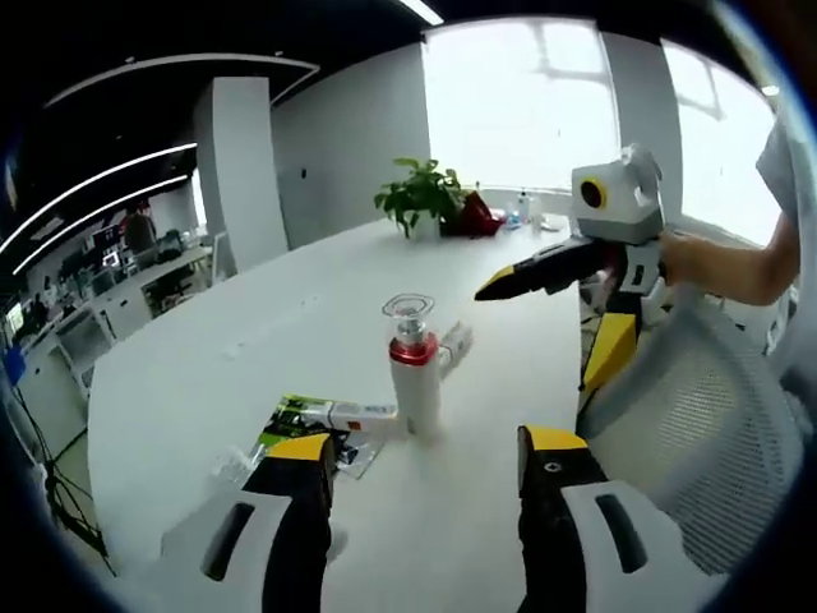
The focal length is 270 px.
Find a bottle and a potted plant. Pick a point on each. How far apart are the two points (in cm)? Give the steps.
Bottle: pixel (412, 348), depth ≈ 22.7 cm
Potted plant: pixel (427, 201), depth ≈ 99.6 cm
Gap in the image plane ≈ 44.7 cm
Depth gap = 99.6 - 22.7 = 76.9 cm
Total distance = √(gap in the image plane² + depth gap²) = √(44.7² + 76.9²) = 88.9 cm
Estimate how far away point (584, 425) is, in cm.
26.2
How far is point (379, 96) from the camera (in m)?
2.210
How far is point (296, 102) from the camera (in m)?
2.586
